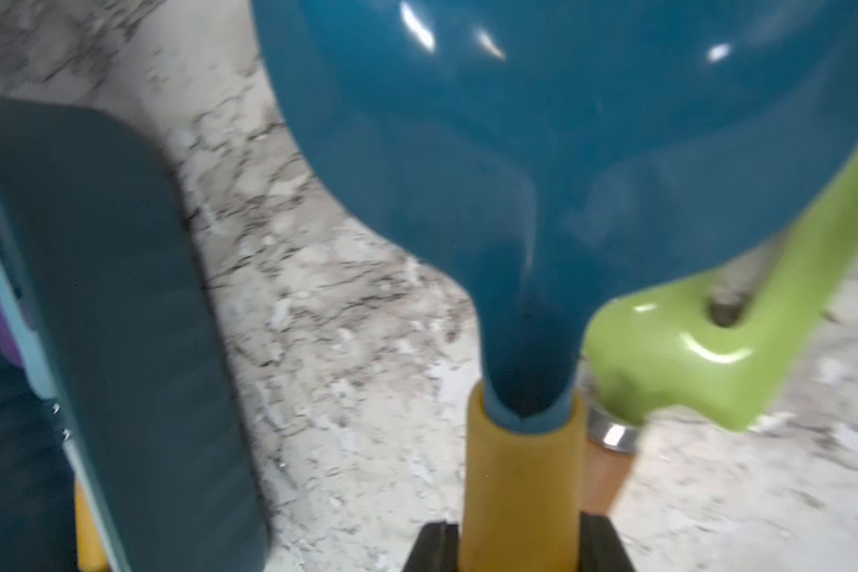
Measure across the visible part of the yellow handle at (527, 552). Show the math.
Real span ≈ 1.6 cm
Edges: (459, 550), (577, 555)
Span in pixels = √((577 - 459)² + (555 - 550)²) = 118 px
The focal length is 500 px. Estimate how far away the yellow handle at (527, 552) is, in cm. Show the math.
Depth = focal length × real span / span in pixels = 500 × 1.6 / 118 = 6.8 cm
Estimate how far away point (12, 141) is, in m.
0.162
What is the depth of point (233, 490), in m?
0.219
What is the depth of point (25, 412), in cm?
25.8
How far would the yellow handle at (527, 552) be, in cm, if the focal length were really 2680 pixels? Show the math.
Depth = focal length × real span / span in pixels = 2680 × 1.6 / 118 = 36.3 cm
